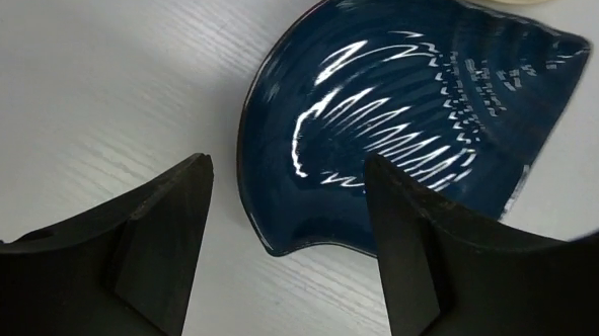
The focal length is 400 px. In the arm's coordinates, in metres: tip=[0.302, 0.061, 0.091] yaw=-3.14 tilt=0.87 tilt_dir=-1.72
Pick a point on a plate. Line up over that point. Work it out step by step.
Plate: pixel (420, 77)
Going straight down, the gripper lands at: (272, 147)
Gap right in the picture ≈ 0.082 m
Gap up in the picture ≈ 0.037 m
Picture right, in the arm's axes = (cos(yaw), sin(yaw)) = (cos(-3.14), sin(-3.14)) = (-1.000, -0.002)
Picture up, in the arm's axes = (-sin(yaw), cos(yaw)) = (0.002, -1.000)
Move = gap right × picture right + gap up × picture up = 0.082 × (-1.000, -0.002) + 0.037 × (0.002, -1.000) = (-0.082, -0.037) m
Goal = tip + move = (0.302, 0.061) + (-0.082, -0.037) = (0.220, 0.024) m
Distance to move = √((-0.082)² + (-0.037)²) = 0.090 m
Lined up before moving (within 0.02 m)? 0.090 ≥ 0.02, so no
